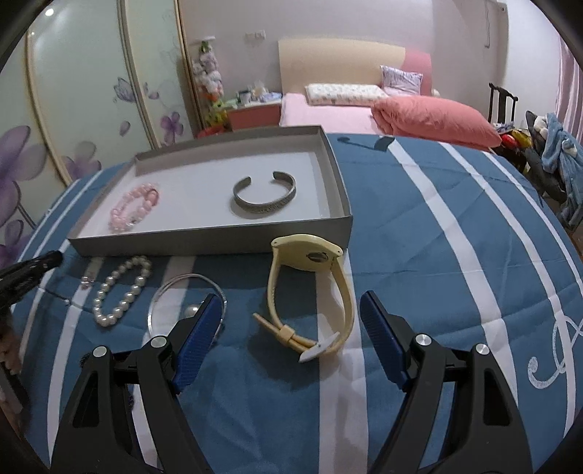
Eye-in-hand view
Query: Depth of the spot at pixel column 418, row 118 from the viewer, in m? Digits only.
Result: 0.836
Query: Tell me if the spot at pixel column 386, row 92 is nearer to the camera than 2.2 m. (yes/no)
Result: yes
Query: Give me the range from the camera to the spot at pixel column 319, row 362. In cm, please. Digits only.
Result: 12.2
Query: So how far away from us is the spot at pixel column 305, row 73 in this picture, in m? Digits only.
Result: 1.635
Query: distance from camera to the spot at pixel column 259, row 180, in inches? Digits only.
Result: 10.3
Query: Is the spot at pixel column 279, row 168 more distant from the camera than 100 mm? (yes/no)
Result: yes
